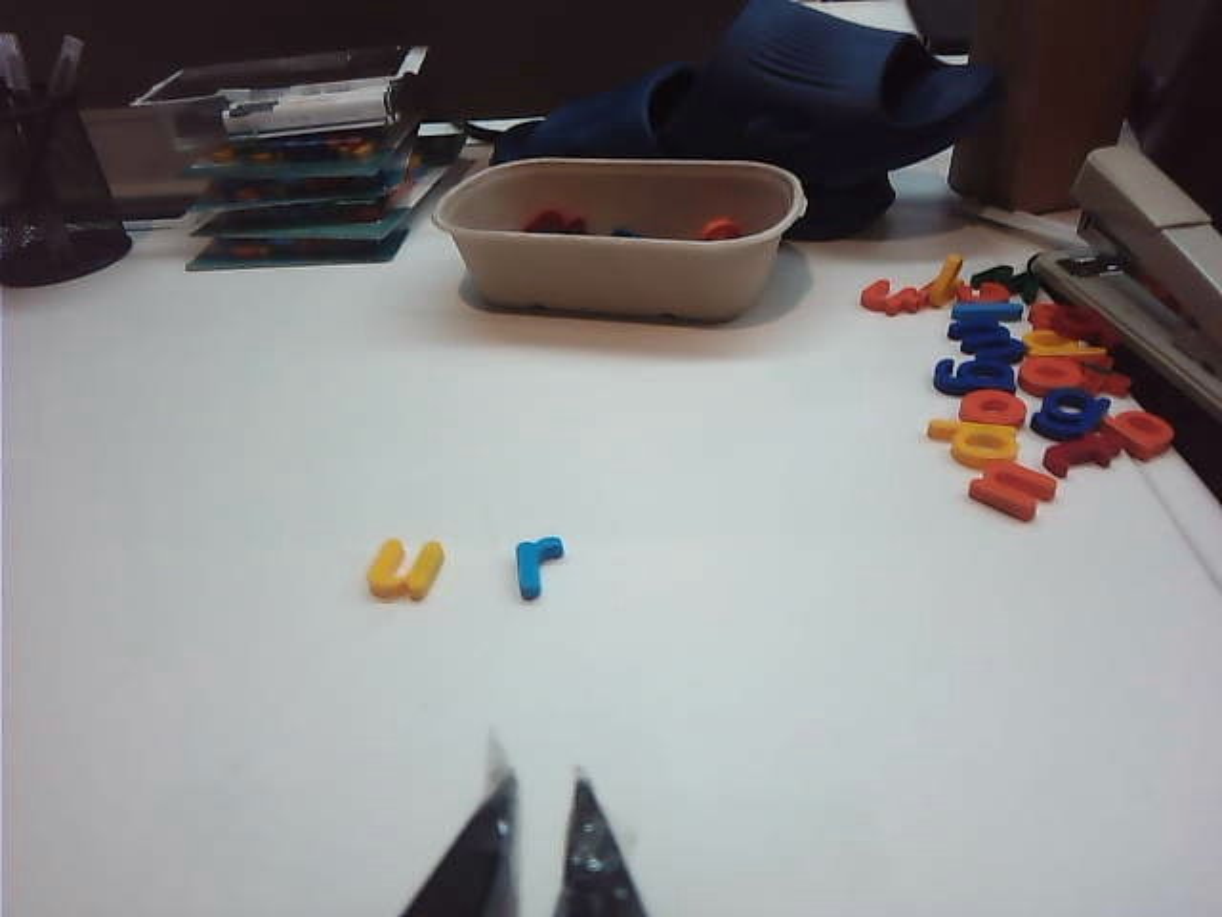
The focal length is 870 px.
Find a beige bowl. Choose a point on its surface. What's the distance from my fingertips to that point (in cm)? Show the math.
Where the fingertips would meet: at (540, 793), depth ≈ 9.6 cm
Beige bowl: at (615, 239), depth ≈ 40.7 cm
Forward = object depth − fingertip depth = 40.7 − 9.6 = 31.1 cm
Right of the fingertips ≈ 0.6 cm
Down from the fingertips ≈ -13.8 cm
Distance = √(forward² + right² + down²) = √(31.1² + 0.6² + (-13.8)²) = 34.0 cm
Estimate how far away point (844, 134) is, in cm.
46.6
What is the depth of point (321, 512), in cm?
33.5
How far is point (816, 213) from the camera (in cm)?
50.0
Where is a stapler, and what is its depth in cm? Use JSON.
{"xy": [1146, 239], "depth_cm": 37.5}
